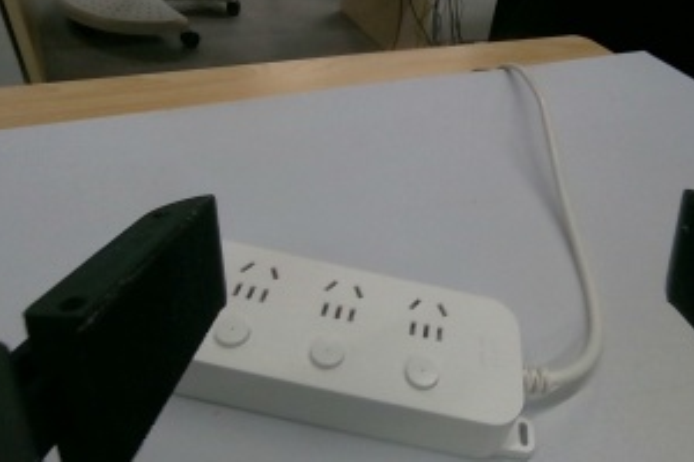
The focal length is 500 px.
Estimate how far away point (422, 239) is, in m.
0.33
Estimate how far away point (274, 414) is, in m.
0.22
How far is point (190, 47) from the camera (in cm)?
174.7
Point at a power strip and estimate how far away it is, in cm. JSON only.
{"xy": [366, 352], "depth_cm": 22.1}
